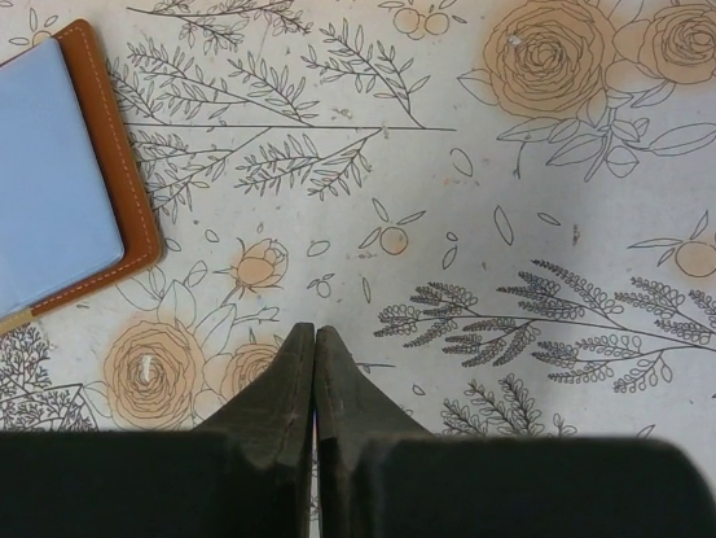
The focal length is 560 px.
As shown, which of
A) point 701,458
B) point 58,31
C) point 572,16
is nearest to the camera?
point 701,458

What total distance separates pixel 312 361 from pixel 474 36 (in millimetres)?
132

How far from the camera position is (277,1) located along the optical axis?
20.5 cm

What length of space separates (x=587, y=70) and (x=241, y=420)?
0.160 m

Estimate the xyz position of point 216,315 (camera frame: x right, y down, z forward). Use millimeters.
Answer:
(-50, 16, 194)

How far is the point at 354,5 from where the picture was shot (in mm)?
199

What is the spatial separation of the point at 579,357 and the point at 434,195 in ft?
0.219

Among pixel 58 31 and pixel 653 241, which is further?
pixel 58 31

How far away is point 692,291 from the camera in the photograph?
0.557ft

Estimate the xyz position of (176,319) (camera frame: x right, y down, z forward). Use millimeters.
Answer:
(-65, 18, 196)

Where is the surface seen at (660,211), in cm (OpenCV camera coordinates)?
(9.1, -1.7, 17.4)

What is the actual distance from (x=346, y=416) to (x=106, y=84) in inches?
7.06

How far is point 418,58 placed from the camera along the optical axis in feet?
0.632

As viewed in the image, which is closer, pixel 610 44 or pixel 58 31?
pixel 610 44

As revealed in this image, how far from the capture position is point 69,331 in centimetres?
20.3

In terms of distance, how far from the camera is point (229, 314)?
19.3 cm

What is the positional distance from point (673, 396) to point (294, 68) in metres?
0.161

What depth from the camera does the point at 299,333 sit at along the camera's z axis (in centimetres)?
13.6

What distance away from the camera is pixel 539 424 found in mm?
172

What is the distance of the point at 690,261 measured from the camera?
171 mm

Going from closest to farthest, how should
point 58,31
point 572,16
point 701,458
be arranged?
point 701,458
point 572,16
point 58,31

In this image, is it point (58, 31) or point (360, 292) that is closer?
point (360, 292)

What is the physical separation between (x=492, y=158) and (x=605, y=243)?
0.141 feet
